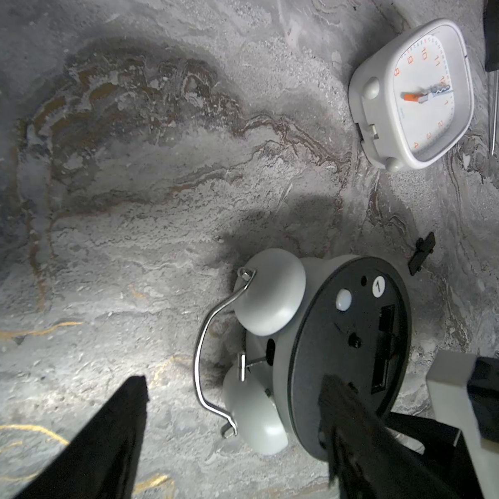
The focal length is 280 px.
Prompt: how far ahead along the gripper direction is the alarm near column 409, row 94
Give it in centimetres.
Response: Roughly 17.5 cm.

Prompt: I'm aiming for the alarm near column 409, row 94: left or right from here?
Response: Right.

